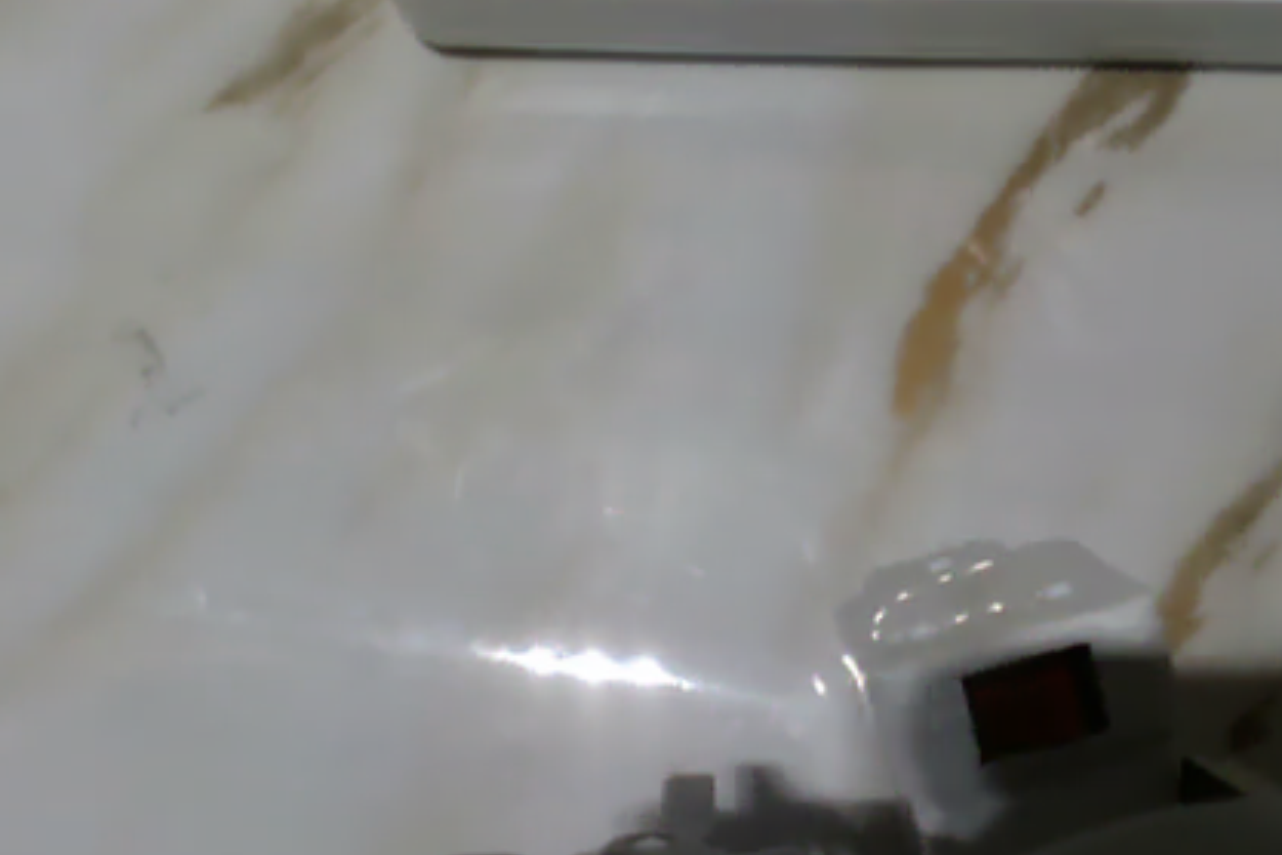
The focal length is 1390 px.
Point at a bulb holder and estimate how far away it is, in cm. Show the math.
Location: (1009, 687)
Endpoints: (884, 743), (1161, 633)
Size in pixels = sqrt((1161 - 884)**2 + (743 - 633)**2) = 298 px
Physical size ~ 4.3 cm
Depth = focal length * physical size / size in pixels = 1390 * 4.3 / 298 = 20.1 cm
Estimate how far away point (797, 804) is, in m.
0.267
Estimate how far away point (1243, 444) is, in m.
0.274
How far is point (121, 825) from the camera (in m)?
0.273
